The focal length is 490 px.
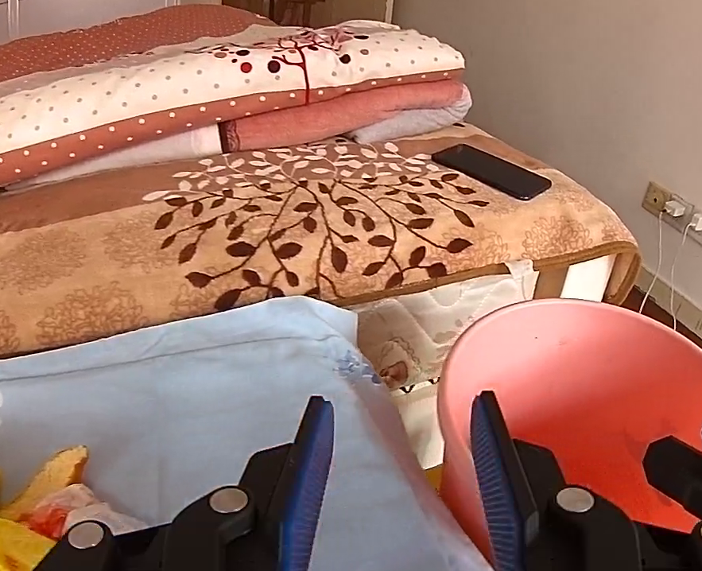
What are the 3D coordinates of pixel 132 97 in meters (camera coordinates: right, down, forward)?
(-0.262, -0.218, 0.507)

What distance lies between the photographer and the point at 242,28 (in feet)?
3.981

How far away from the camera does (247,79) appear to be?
1.801ft

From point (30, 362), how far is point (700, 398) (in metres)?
0.500

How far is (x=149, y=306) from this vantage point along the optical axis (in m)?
0.394

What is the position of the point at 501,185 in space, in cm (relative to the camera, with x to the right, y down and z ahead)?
(18.2, -12.2, 56.9)

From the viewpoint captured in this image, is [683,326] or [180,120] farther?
[683,326]

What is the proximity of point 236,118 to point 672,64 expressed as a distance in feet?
3.966

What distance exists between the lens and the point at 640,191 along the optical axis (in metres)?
1.269

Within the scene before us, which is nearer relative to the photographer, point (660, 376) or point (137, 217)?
point (660, 376)

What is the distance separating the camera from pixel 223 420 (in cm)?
29.4

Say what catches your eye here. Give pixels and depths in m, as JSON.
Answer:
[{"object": "light-blue cloth", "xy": [209, 395], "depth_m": 0.308}]

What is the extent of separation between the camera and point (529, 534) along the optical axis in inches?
2.76

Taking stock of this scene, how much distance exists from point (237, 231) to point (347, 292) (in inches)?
4.74

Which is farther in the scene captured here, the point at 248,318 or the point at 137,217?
the point at 137,217

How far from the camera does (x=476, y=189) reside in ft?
1.857

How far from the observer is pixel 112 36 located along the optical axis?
115.8 cm

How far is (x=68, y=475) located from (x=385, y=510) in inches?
7.06
